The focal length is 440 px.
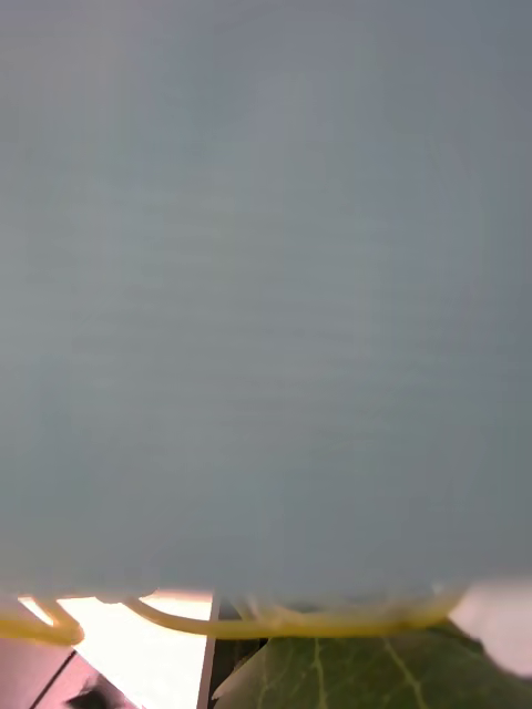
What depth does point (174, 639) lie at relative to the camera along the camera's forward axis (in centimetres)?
31.3

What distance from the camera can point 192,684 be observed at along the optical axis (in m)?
0.309

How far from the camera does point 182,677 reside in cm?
31.3

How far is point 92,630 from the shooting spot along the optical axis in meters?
0.363

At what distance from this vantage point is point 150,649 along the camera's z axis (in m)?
0.328

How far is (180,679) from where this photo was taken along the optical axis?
0.315m

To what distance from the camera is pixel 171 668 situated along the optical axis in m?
0.318
